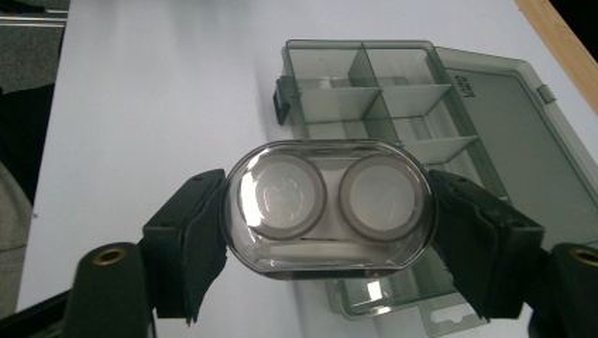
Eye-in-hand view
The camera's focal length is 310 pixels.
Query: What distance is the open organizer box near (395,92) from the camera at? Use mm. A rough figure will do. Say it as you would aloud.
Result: Two hundred thirty-five millimetres.
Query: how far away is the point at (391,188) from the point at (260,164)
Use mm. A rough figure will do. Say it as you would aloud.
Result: Thirty-four millimetres.
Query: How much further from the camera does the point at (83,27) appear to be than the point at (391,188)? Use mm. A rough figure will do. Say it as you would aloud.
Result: One hundred seventy-nine millimetres.
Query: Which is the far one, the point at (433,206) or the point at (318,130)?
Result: The point at (318,130).
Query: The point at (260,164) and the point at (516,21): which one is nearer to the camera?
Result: The point at (260,164).
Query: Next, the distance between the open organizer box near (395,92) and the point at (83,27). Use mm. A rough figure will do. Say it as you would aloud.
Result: Two hundred sixty-four millimetres.
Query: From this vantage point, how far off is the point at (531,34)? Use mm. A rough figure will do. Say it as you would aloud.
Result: Three hundred sixty-six millimetres.
